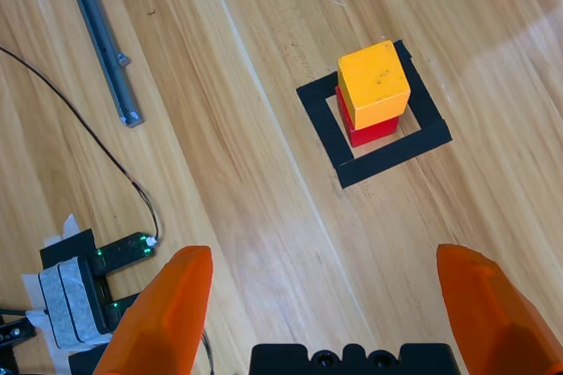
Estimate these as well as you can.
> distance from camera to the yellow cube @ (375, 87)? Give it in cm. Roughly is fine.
26
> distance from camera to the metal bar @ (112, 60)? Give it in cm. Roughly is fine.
37
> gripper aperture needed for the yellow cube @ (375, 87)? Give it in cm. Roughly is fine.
4
